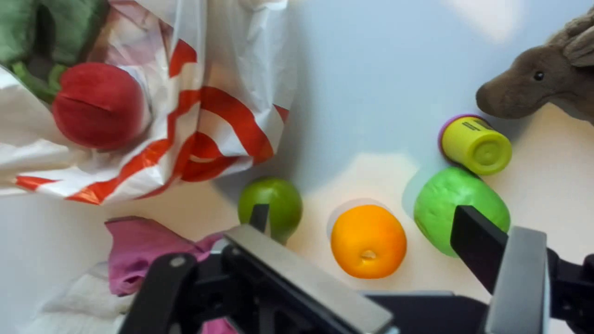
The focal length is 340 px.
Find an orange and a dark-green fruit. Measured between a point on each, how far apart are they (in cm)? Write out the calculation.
Orange: pixel (369, 241), depth ≈ 32.7 cm
Dark-green fruit: pixel (278, 204), depth ≈ 32.3 cm
Difference in the image plane ≈ 9.4 cm
Depth difference = 32.7 - 32.3 = 0.4 cm
Total distance = sqrt(difference in the image plane^2 + depth difference^2) = sqrt(9.4^2 + 0.4^2) = 9.4 cm
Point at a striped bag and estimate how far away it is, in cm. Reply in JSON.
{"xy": [223, 120], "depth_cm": 30.9}
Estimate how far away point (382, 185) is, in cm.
36.2
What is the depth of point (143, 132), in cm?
34.3
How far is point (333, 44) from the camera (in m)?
0.32
